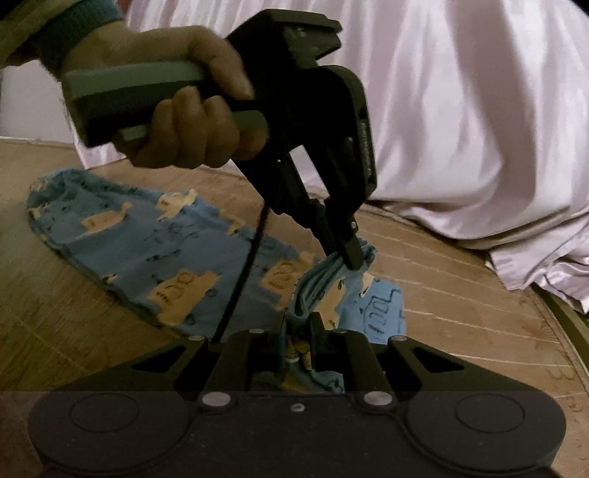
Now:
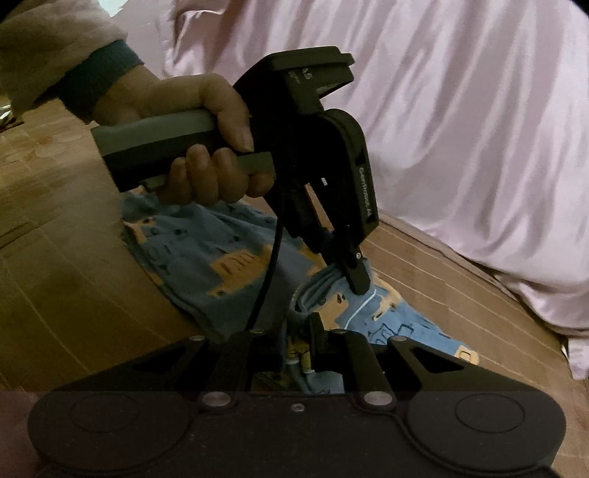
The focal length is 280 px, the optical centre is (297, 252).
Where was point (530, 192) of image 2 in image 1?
[396, 118]
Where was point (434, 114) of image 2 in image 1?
hidden
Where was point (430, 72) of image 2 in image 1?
hidden
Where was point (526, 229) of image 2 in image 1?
[401, 155]
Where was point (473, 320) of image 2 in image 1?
hidden
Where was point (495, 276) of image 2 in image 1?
[385, 207]
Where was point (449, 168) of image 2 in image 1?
hidden
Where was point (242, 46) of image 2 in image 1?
hidden
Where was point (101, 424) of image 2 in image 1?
on the gripper
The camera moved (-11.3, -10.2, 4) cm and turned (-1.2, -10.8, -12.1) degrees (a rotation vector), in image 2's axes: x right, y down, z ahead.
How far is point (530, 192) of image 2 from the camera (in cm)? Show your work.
Same point in image 1: (396, 118)
Lens distortion: too large to triangulate
Depth by eye ≈ 38.4 cm
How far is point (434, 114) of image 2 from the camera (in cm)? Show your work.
Same point in image 1: hidden, so can't triangulate
Depth by eye ≈ 39.4 cm
